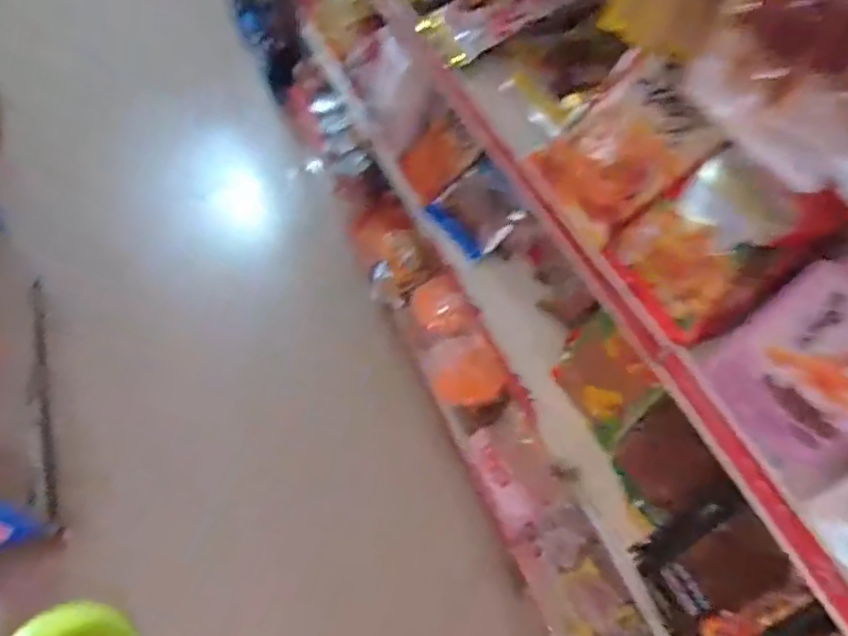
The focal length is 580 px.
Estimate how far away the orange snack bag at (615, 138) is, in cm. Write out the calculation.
Endpoints: (556, 199), (682, 91)
True size ≈ 20.7 cm
Apparent size = √((682 - 556)² + (199 - 91)²) = 166 px
Distance from the camera = focal length × true size / apparent size = 580 × 20.7 / 166 = 72.3 cm
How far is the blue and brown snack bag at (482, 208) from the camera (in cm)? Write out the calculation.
Endpoints: (448, 238), (509, 183)
True size ≈ 16.6 cm
Apparent size = √((509 - 448)² + (238 - 183)²) = 82 px
Distance from the camera = focal length × true size / apparent size = 580 × 16.6 / 82 = 117.4 cm
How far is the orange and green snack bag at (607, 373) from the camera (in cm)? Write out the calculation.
Endpoints: (569, 335), (636, 421)
True size ≈ 17.9 cm
Apparent size = √((636 - 569)² + (421 - 335)²) = 109 px
Distance from the camera = focal length × true size / apparent size = 580 × 17.9 / 109 = 95.2 cm
